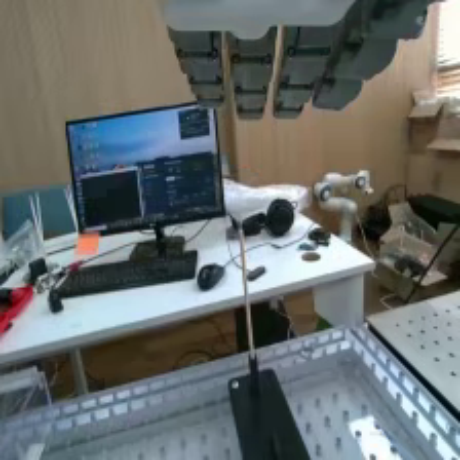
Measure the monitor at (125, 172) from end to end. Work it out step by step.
Real size ≈ 53.5 cm
Edges: (72, 180), (218, 159)
Size in pixels = √((218 − 72)² + (180 − 159)²) = 148 px
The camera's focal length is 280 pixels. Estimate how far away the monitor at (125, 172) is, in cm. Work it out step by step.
Distance from the camera = focal length × real size ÷ size in pixels = 280 × 53.5 ÷ 148 = 101.2 cm
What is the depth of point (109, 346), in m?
2.003
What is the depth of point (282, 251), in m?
0.942
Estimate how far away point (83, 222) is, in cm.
102.7
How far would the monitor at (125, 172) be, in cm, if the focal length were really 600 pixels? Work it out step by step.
Distance from the camera = focal length × real size ÷ size in pixels = 600 × 53.5 ÷ 148 = 216.9 cm
